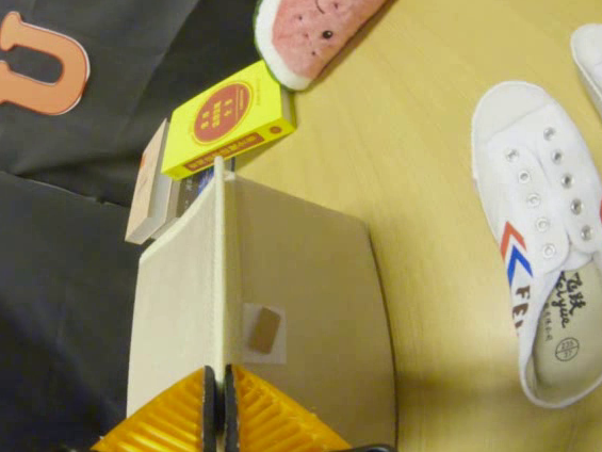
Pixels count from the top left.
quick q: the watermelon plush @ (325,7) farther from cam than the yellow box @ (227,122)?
No
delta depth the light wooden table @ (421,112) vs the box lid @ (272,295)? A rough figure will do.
It's 123 millimeters deeper.
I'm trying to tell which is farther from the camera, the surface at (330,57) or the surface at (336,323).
That's the surface at (330,57).
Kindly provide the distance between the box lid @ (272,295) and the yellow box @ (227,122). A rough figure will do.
About 407 millimeters, straight-line.
